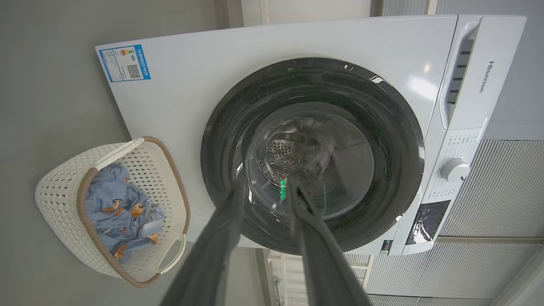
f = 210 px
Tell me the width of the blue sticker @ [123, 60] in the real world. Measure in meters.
Somewhere near 0.063 meters.
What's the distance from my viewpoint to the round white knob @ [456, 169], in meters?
It's 0.419 meters away.
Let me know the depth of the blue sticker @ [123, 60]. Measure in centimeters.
Looks like 40.5 centimeters.
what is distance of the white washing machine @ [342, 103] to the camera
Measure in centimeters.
About 38.2 centimeters.
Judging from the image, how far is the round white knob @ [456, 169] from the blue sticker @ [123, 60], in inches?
Around 27.8 inches.
